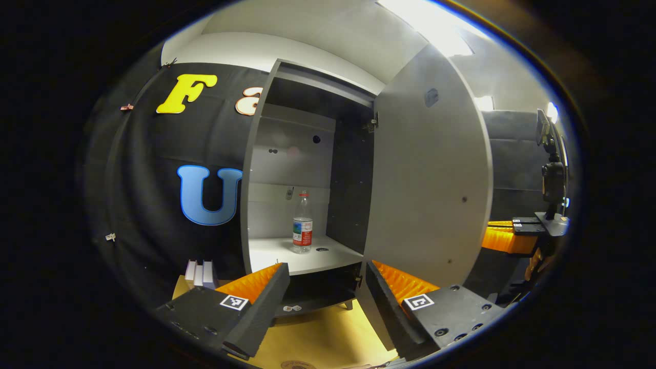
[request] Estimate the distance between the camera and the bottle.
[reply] I'd say 494mm.
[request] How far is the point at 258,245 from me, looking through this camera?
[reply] The camera is 512mm from the point at 258,245.
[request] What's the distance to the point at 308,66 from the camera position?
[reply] It's 352mm away.
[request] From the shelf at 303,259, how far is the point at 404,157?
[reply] Approximately 437mm.
